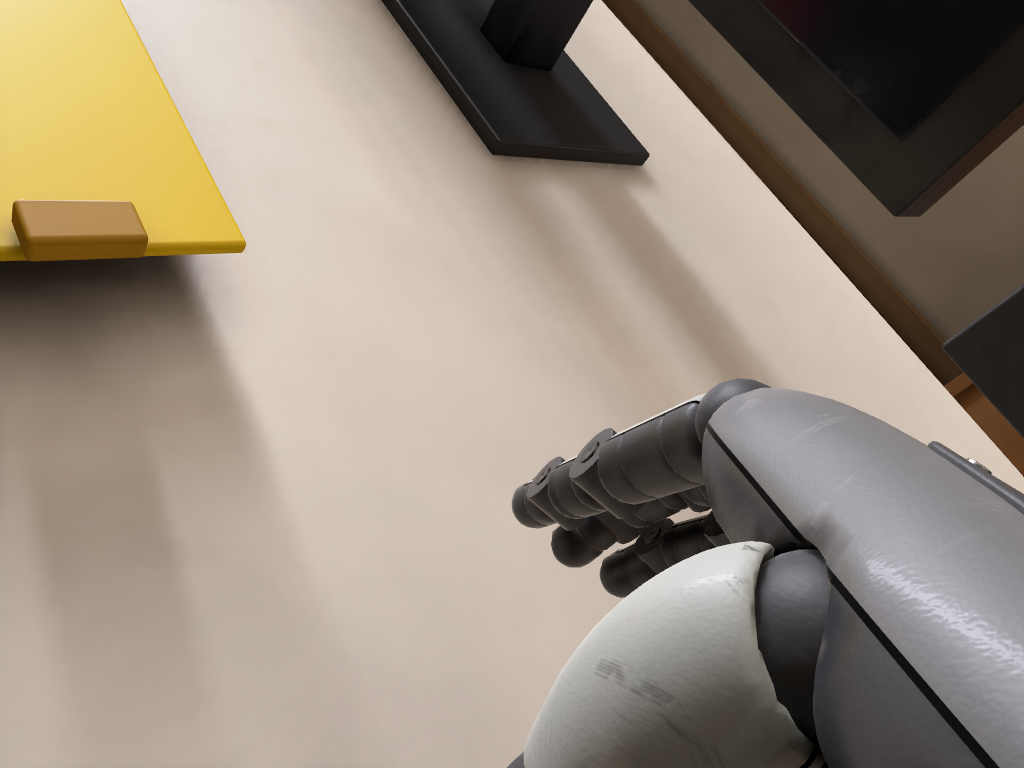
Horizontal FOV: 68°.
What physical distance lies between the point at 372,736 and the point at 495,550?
0.09m

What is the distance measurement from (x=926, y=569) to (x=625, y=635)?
3.0cm

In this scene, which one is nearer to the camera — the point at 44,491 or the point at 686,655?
the point at 686,655

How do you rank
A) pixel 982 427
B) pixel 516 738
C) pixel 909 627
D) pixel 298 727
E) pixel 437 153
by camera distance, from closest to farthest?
pixel 909 627
pixel 298 727
pixel 516 738
pixel 437 153
pixel 982 427

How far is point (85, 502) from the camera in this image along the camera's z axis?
23.0 centimetres

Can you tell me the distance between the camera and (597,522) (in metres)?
0.18

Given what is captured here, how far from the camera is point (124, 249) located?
0.24 metres

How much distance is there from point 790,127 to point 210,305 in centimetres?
303.5

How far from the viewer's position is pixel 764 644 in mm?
72

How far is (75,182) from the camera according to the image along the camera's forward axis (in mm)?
255

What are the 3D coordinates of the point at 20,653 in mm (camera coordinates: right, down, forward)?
(-129, 71, 198)

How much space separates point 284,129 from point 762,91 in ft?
9.81

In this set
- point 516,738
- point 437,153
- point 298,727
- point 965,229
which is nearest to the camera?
point 298,727

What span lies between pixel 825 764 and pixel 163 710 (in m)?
0.19

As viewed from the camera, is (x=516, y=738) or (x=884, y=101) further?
(x=884, y=101)

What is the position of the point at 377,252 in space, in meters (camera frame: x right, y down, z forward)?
(-0.066, -0.064, 0.370)

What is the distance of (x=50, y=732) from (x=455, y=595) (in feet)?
0.42

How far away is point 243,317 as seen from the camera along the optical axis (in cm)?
30.4

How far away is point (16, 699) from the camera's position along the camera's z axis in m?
0.19

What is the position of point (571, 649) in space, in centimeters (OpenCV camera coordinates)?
(2.2, 10.0, 28.5)

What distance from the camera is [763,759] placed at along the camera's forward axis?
7.0 centimetres

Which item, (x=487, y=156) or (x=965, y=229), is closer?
(x=487, y=156)

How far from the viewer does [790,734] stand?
6.9 cm
